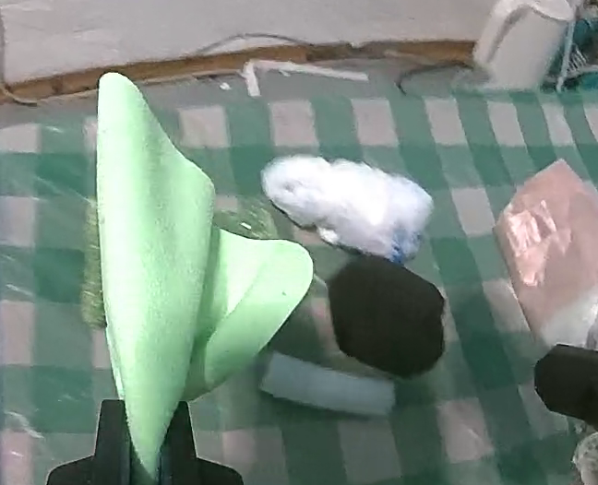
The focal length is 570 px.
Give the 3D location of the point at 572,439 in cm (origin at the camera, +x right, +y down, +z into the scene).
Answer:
(17.3, 11.1, 30.0)

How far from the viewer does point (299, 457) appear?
10.30 inches

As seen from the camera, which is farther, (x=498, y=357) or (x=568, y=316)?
(x=498, y=357)

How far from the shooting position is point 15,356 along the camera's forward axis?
9.35 inches

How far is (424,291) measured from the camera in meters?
0.279

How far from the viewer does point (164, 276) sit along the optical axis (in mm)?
122

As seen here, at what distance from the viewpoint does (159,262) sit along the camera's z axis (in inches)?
4.83

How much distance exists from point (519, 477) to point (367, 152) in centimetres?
22.1

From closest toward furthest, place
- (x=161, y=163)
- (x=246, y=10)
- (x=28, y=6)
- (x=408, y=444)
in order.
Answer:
(x=161, y=163), (x=408, y=444), (x=28, y=6), (x=246, y=10)

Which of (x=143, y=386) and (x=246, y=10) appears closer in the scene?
(x=143, y=386)

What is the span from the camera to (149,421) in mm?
103

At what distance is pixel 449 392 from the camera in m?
0.303

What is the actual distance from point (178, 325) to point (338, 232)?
0.208m

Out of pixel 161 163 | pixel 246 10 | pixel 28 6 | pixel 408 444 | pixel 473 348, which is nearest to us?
pixel 161 163

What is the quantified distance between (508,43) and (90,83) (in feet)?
2.331

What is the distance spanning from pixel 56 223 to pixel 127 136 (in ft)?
0.575

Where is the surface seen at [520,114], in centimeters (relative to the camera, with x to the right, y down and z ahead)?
(18.3, -10.0, 42.5)

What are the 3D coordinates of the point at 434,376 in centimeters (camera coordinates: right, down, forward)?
(7.8, 7.2, 30.7)

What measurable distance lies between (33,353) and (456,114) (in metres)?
0.328

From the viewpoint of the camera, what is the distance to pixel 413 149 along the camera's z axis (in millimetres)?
385

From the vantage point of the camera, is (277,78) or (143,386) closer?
(143,386)

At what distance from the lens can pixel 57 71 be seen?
0.841 m

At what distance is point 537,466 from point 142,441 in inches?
10.45
